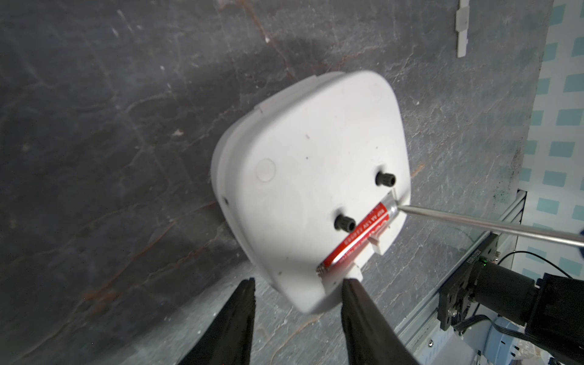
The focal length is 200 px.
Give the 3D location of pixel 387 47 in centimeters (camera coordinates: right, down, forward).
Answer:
(6.4, -8.4, 14.2)

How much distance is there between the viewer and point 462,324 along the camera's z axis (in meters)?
0.330

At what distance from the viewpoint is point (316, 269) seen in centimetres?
9.1

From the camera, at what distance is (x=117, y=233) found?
0.078 m

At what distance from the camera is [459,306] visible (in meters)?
0.292

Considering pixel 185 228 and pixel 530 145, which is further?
pixel 530 145

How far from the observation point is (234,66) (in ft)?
0.297

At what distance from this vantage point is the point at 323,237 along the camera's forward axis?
9.0 centimetres

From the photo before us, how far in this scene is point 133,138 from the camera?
0.249 feet

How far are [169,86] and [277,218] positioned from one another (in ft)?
0.208

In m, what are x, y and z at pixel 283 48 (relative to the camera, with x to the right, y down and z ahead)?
(-0.006, -0.060, 0.101)

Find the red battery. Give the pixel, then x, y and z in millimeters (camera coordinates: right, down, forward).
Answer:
(356,233), at (31, 26, 101)

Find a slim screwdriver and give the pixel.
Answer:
(473, 224)

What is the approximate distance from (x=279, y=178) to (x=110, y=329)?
8.9 cm

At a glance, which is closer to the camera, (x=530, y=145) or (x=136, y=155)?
(x=136, y=155)

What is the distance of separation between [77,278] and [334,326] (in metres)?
0.161

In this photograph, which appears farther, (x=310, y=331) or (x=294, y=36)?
(x=310, y=331)

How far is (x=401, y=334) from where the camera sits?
236 mm

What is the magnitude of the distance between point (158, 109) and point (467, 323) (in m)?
0.498
